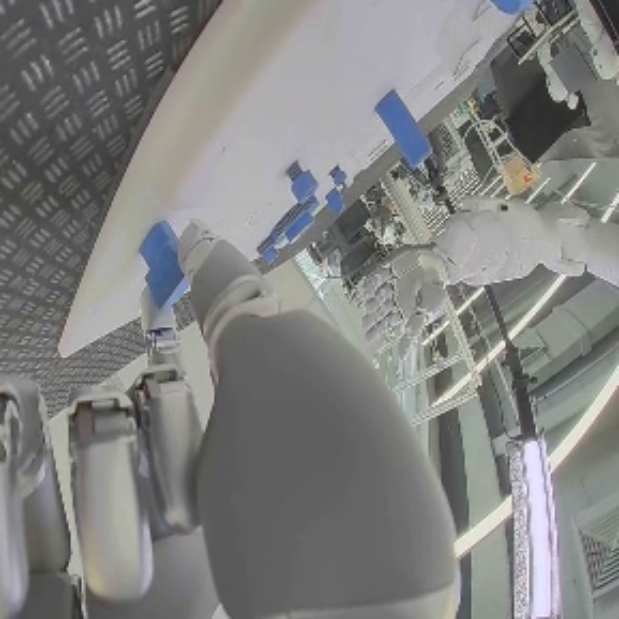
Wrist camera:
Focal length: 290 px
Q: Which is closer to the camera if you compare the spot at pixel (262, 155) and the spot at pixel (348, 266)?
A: The spot at pixel (262, 155).
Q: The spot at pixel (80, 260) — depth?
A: 4 inches.
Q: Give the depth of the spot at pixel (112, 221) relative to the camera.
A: 3 inches.
